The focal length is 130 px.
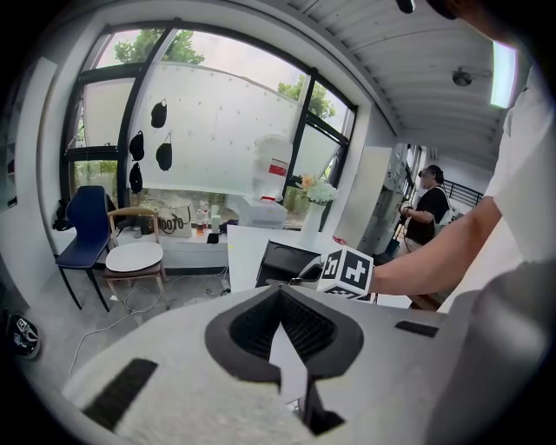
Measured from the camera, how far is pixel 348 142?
5.736 feet

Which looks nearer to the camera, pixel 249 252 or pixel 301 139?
pixel 249 252

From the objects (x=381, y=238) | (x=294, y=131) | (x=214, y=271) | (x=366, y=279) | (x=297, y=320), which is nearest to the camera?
(x=297, y=320)

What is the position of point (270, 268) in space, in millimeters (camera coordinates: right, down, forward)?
(-20, 141, 369)

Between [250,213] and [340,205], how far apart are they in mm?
1556

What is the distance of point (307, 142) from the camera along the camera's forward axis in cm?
154.6

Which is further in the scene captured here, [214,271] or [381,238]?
[381,238]

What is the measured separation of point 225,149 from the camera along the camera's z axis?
46.43 inches

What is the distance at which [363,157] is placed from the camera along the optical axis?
5.153 ft

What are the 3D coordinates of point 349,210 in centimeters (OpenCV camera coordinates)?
(105.0, -14.4, 176.6)

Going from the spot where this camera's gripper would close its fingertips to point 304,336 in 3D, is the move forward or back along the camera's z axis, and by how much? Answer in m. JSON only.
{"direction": "back", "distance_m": 0.041}

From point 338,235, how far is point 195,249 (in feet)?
6.14

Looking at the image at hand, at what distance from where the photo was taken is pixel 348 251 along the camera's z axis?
0.655 feet

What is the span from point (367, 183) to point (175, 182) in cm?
226.5

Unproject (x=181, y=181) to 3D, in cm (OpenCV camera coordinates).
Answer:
(-94.8, -38.9, 109.7)

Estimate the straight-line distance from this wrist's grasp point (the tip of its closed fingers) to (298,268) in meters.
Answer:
0.30

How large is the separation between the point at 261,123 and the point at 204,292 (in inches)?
70.30

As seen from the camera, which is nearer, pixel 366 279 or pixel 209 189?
pixel 366 279

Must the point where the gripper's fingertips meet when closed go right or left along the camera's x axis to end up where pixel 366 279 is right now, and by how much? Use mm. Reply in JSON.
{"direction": "right", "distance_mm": 140}

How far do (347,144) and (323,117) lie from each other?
23.01 inches

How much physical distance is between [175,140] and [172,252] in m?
1.03

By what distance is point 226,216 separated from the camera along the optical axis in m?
1.57

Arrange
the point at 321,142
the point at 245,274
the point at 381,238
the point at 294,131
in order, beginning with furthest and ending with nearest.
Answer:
1. the point at 381,238
2. the point at 321,142
3. the point at 294,131
4. the point at 245,274

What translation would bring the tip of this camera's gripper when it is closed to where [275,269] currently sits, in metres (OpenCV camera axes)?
(-0.013, 0.091, 0.260)

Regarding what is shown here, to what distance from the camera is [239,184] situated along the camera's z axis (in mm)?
1393

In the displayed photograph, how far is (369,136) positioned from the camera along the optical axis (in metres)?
1.55

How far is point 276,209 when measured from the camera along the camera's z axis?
0.95 meters
